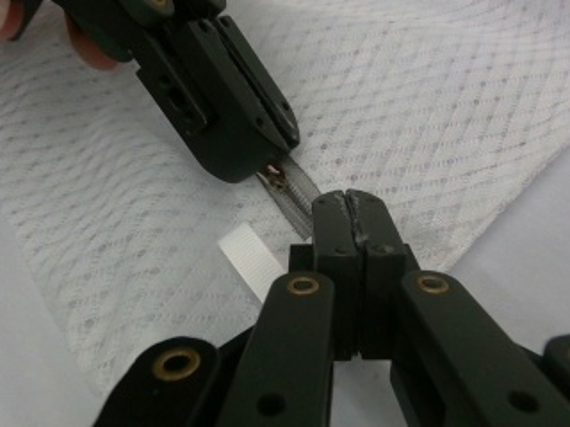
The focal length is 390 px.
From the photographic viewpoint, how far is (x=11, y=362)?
0.121 metres

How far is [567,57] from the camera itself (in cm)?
12.7

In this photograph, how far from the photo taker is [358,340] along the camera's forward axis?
8.0 cm

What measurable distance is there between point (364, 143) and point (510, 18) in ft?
0.262

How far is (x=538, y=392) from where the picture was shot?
1.75 inches

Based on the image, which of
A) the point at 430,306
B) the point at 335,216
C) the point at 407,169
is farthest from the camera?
the point at 407,169

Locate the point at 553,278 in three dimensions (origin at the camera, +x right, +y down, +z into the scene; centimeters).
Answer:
(7.2, 1.8, 9.7)

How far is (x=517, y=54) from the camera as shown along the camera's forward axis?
0.132 meters

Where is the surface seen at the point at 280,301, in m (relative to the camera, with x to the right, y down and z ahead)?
(-0.001, 0.015, 0.067)

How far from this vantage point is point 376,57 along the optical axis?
142mm

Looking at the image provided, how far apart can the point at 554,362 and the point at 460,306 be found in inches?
0.59

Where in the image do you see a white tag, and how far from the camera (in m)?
(250, 258), 0.111 m

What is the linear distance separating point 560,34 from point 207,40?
0.411ft

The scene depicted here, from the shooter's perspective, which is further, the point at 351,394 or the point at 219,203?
the point at 219,203

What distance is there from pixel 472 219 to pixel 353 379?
56 millimetres

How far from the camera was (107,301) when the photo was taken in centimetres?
12.0

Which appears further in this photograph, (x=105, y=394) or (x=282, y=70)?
(x=282, y=70)

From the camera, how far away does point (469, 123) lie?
0.404 ft

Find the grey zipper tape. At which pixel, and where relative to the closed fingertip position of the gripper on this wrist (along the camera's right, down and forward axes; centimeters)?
(296, 198), offset (-1.6, -1.3, 1.2)
